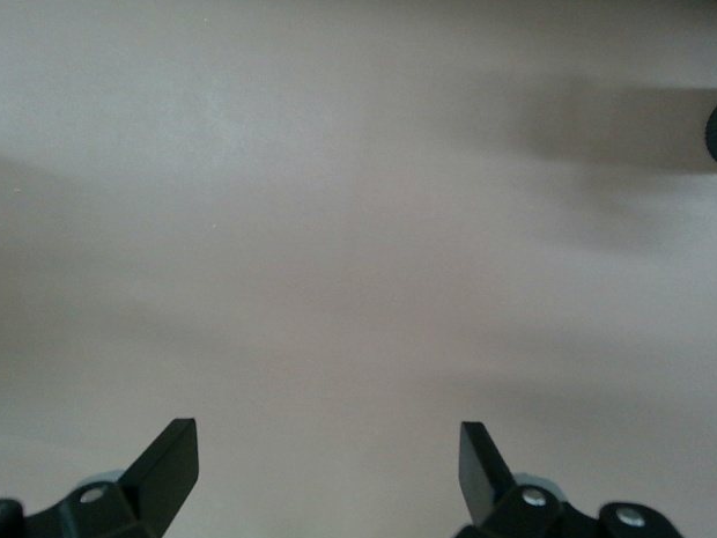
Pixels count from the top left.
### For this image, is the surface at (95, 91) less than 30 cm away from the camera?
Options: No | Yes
No

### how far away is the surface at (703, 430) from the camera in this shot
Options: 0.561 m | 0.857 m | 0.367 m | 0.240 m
0.561 m

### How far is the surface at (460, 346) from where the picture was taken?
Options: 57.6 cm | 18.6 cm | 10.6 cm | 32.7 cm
57.6 cm

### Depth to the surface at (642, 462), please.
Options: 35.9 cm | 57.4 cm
57.4 cm

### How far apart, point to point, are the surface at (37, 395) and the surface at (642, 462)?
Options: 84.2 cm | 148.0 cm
84.2 cm

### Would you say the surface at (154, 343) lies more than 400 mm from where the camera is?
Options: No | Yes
Yes

